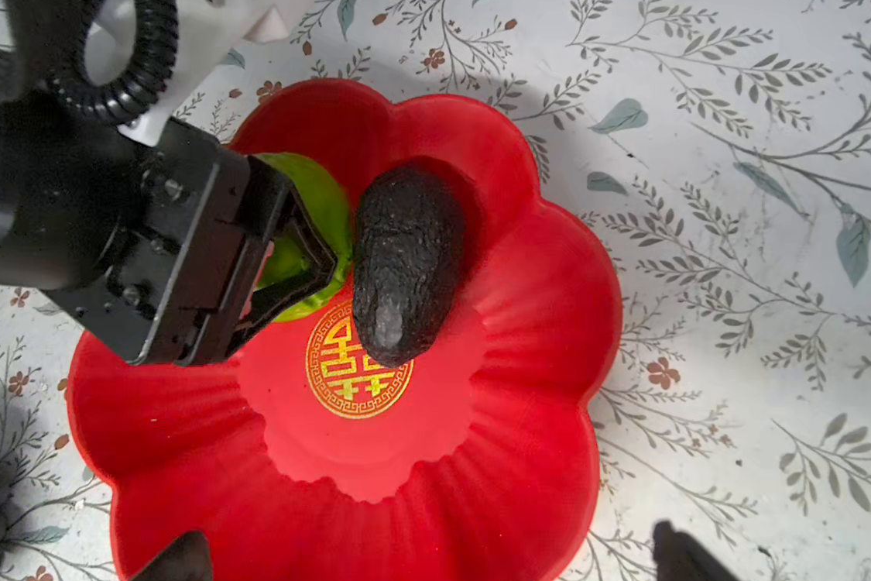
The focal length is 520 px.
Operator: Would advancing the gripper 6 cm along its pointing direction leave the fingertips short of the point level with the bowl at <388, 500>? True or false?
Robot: true
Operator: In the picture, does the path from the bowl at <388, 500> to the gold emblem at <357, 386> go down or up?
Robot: up
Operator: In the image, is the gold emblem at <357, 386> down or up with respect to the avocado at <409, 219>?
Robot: down
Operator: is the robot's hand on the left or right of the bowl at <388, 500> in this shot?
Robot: right
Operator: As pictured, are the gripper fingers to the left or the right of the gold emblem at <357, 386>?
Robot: right
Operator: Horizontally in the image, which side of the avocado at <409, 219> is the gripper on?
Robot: right
